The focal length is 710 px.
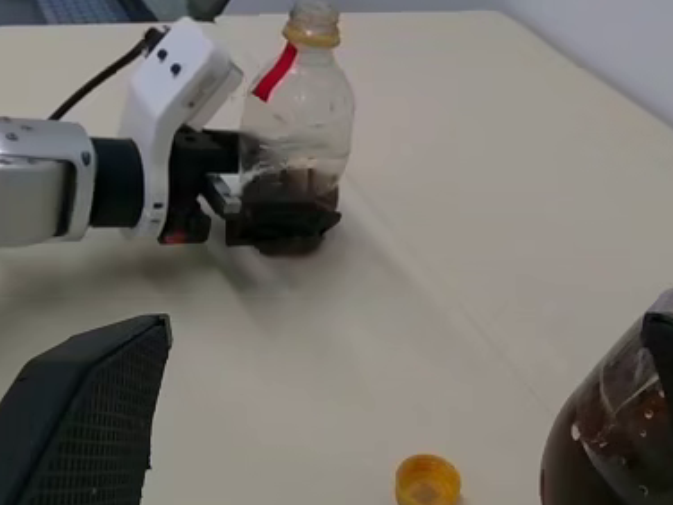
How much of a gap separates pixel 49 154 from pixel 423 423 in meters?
0.23

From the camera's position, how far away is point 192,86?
13.80 inches

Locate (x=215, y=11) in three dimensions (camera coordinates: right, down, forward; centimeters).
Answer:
(-14.8, -29.8, 87.3)

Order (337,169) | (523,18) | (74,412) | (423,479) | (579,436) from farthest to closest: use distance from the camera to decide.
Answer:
(523,18), (337,169), (423,479), (579,436), (74,412)

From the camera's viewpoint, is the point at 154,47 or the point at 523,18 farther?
the point at 523,18

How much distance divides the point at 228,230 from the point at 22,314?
0.408ft

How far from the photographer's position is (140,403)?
8.9 centimetres

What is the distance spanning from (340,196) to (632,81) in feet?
1.34

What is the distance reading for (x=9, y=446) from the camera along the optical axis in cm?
6.4

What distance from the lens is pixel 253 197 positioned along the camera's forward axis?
0.41 meters

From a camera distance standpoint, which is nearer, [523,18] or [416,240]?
[416,240]

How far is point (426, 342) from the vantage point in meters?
0.41

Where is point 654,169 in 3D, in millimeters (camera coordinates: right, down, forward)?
(291, -75, 635)

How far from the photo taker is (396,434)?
350 millimetres

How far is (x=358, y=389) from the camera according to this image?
1.212 feet

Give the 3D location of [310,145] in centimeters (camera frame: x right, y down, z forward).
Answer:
(-1.4, -6.0, 40.1)

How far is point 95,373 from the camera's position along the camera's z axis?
0.246 ft

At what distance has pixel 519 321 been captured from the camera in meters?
0.43

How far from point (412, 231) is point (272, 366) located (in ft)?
0.54

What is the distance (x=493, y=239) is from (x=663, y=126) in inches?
13.08

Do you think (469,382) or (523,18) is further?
(523,18)

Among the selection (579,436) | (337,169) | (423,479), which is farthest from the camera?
(337,169)

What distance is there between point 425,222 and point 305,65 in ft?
0.53
